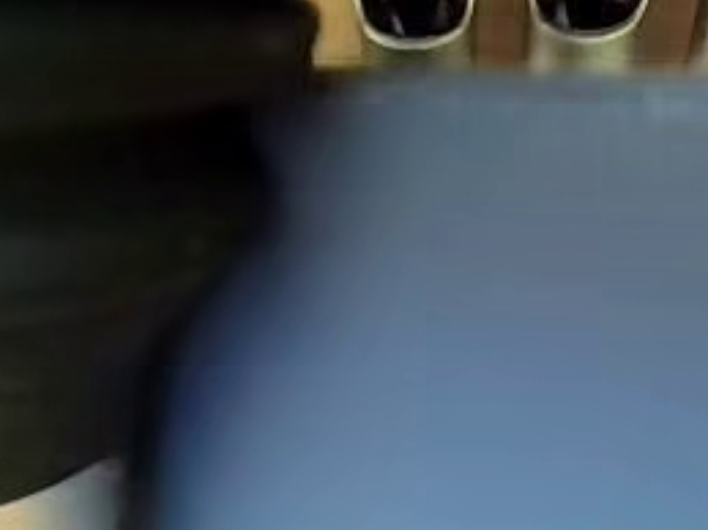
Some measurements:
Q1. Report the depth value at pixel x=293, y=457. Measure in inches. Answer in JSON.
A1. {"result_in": 3.3}

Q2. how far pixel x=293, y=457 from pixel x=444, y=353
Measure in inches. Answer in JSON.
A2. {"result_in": 0.8}

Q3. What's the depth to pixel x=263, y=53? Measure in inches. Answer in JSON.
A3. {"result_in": 2.7}

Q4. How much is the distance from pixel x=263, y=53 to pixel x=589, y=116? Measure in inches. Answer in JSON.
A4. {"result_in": 1.0}

